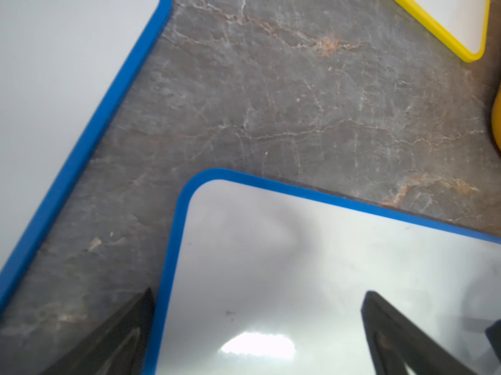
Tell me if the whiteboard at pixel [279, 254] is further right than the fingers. Yes
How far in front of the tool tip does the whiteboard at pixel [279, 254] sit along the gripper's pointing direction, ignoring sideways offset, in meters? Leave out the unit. 0.028
